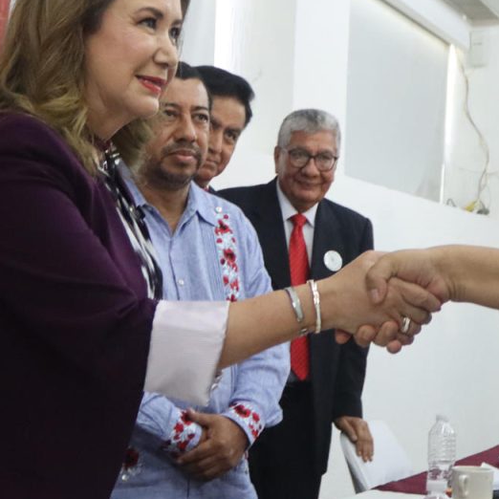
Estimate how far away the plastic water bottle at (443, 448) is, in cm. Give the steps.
Edges: (441, 415), (441, 480)
Actual size ≈ 13.9 cm
Size in pixels = 480 − 415 = 65 px
Focal length ≈ 1180 px
Depth = focal length × actual size ÷ size in pixels = 1180 × 13.9 ÷ 65 = 252.3 cm
